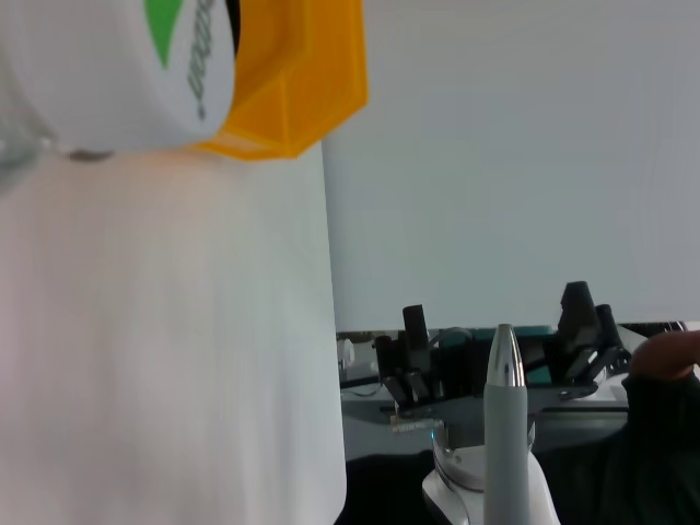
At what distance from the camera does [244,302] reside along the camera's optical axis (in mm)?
543

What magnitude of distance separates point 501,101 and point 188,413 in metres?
0.506

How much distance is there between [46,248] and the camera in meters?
0.320

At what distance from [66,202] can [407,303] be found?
521 millimetres

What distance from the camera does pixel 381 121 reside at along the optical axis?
2.614 ft

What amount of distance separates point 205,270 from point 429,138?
1.290ft

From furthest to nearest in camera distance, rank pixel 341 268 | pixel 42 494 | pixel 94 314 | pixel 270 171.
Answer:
pixel 341 268 → pixel 270 171 → pixel 94 314 → pixel 42 494

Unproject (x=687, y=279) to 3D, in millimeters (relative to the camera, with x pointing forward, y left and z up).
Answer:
(716, -367, -15)

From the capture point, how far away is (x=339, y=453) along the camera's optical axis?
30.67 inches

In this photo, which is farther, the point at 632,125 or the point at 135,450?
the point at 632,125

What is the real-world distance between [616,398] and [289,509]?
164.1 cm

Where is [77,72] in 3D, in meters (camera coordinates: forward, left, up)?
(0.082, 0.032, 0.024)

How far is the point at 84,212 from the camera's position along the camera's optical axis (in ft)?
1.151

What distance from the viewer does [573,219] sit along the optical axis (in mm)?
743

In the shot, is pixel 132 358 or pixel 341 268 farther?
pixel 341 268

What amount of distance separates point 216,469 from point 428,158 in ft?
1.483

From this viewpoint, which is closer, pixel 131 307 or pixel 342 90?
pixel 131 307

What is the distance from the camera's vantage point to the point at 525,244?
0.760m

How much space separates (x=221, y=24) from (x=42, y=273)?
0.823ft

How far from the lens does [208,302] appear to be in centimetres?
48.2

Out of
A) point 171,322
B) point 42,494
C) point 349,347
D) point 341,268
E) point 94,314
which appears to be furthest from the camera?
point 349,347

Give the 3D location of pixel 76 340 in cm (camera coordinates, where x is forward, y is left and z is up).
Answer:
(33.7, 13.3, -3.8)

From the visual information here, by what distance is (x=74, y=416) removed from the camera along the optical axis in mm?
333
